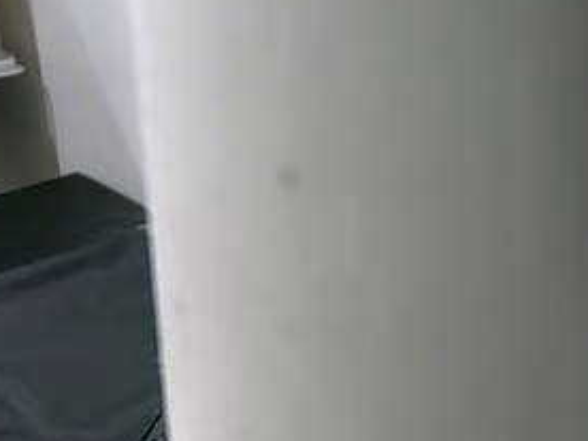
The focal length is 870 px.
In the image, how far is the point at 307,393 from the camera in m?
0.049

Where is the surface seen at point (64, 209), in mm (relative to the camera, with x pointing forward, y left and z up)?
(732, 191, 8)

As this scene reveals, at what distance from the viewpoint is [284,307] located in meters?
0.048

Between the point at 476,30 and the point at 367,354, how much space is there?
18mm

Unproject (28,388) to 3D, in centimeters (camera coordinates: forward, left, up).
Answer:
(47.0, 14.5, -9.2)

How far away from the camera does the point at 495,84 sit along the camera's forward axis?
42mm

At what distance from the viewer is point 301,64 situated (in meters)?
0.044

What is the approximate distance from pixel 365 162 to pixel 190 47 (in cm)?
1.1

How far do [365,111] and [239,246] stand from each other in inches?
0.42

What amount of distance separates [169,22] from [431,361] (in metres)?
0.023

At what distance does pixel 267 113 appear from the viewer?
0.046 metres

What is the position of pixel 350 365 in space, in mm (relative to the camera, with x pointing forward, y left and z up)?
(47, -3, -8)

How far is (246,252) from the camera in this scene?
49 millimetres

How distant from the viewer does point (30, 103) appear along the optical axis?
835mm

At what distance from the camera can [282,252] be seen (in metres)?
0.047

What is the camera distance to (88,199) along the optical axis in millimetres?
749
